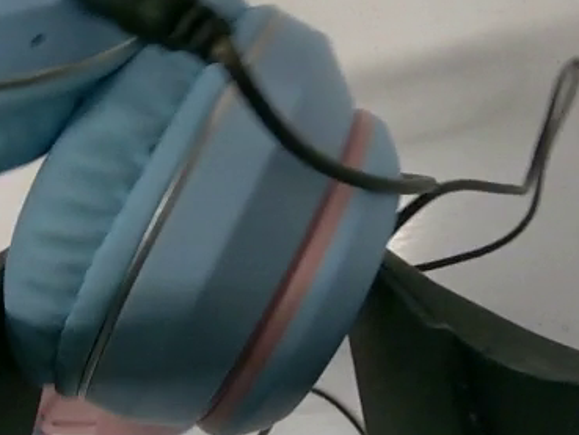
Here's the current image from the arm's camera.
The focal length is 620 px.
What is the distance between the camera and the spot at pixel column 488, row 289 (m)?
0.318 m

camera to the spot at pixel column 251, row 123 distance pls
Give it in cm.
9.3 cm

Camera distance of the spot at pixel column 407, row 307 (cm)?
9.9 cm

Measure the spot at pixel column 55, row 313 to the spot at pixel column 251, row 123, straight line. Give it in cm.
4.3 cm

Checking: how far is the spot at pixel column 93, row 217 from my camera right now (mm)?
92 mm

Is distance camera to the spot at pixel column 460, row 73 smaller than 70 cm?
Yes

